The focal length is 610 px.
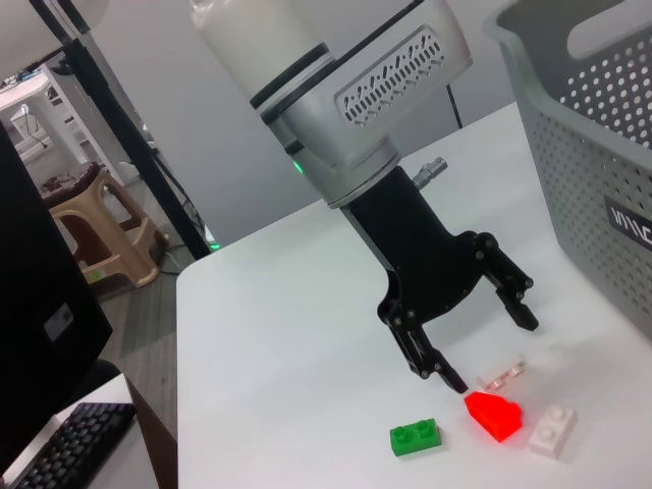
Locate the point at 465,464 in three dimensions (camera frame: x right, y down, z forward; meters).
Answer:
(0.082, 0.133, 0.385)

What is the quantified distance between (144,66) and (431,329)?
0.501 m

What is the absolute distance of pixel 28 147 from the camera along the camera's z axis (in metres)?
4.527

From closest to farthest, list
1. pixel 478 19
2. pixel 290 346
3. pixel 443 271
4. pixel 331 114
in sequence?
pixel 331 114
pixel 443 271
pixel 290 346
pixel 478 19

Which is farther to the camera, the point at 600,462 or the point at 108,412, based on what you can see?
the point at 108,412

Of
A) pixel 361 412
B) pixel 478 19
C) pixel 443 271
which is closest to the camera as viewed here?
pixel 443 271

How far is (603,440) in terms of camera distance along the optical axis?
360 millimetres

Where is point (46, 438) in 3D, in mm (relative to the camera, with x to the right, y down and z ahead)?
(-421, 280, 916)

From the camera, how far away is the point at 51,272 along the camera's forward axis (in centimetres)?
85.4

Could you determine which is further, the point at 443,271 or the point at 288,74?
the point at 443,271

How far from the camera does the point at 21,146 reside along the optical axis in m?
4.503

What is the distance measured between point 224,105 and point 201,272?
0.741ft

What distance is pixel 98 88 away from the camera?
3.726 feet

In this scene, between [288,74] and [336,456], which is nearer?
[288,74]

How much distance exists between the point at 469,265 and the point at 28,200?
2.124 feet

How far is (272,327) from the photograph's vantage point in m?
0.585

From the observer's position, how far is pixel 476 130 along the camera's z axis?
740 millimetres

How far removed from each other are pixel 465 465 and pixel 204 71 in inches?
22.96

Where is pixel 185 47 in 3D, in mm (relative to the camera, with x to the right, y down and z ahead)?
(-179, -246, 760)

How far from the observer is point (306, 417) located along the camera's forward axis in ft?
1.551

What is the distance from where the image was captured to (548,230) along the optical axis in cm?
53.3

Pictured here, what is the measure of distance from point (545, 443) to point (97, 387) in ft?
2.696

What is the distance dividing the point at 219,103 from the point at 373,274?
0.354 meters
